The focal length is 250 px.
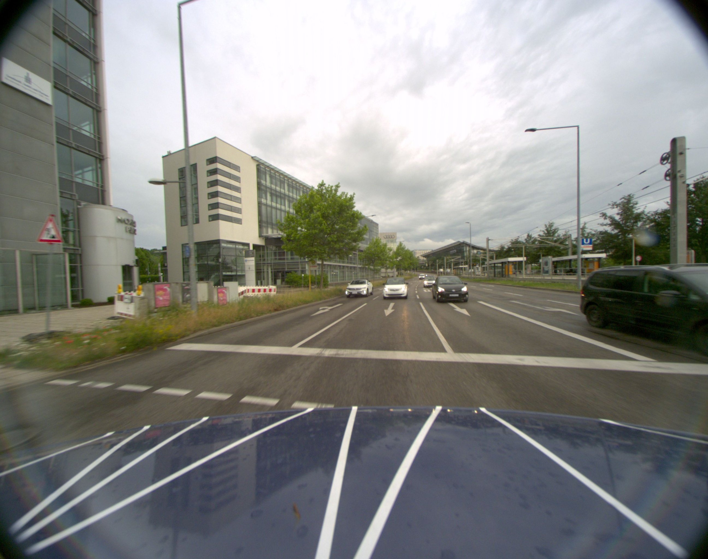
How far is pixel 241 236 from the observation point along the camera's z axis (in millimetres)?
41299

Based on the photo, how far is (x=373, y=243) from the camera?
48.5 m

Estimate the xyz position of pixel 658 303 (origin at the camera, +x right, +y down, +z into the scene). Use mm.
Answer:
(6062, 414, 4978)

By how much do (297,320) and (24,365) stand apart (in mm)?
6688

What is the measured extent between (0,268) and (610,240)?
231 ft

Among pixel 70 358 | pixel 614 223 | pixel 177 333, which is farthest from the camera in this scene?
pixel 614 223

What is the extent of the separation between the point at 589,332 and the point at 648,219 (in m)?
47.6

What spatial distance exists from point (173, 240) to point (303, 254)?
3298 cm

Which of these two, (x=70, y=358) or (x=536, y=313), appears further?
(x=536, y=313)

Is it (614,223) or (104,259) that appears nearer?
(104,259)

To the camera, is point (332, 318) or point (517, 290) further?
point (517, 290)

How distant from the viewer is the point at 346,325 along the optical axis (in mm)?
8746

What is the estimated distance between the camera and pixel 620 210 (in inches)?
1769

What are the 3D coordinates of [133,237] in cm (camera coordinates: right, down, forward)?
(-1693, -338, 1893)

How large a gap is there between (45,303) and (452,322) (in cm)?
2161

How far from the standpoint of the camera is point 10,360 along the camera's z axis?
5135mm

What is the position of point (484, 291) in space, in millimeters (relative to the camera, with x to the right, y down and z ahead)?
(11509, 809, 22168)

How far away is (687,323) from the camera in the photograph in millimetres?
4508

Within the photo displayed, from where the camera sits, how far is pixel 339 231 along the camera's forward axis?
2171cm

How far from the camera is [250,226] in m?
43.0

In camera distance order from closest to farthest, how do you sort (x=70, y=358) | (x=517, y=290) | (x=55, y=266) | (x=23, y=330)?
(x=70, y=358)
(x=23, y=330)
(x=55, y=266)
(x=517, y=290)

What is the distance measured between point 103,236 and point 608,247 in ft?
225

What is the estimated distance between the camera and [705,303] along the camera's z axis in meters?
4.31
